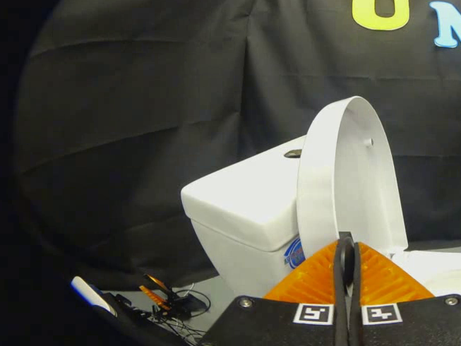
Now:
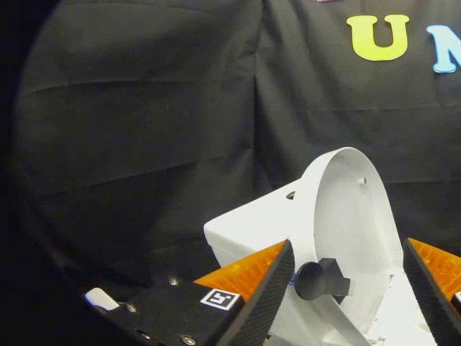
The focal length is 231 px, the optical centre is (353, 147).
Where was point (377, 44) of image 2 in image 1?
[378, 13]
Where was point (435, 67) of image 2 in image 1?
[437, 41]
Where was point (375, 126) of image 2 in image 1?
[370, 96]
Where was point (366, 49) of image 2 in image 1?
[366, 18]
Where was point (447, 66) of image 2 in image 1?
[449, 41]
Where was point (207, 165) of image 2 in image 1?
[190, 131]
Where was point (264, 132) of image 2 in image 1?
[252, 97]
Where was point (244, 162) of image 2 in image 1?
[229, 126]
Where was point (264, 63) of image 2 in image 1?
[257, 26]
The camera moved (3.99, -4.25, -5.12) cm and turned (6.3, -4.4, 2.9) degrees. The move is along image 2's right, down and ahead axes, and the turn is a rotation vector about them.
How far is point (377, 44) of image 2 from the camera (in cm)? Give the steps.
Match in image 1: (378, 13)
Lens distortion: too large to triangulate
Depth by eye ~ 109.0 cm
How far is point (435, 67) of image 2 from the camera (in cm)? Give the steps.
Match in image 1: (437, 41)
Lens distortion: too large to triangulate
Depth by eye ~ 104.8 cm
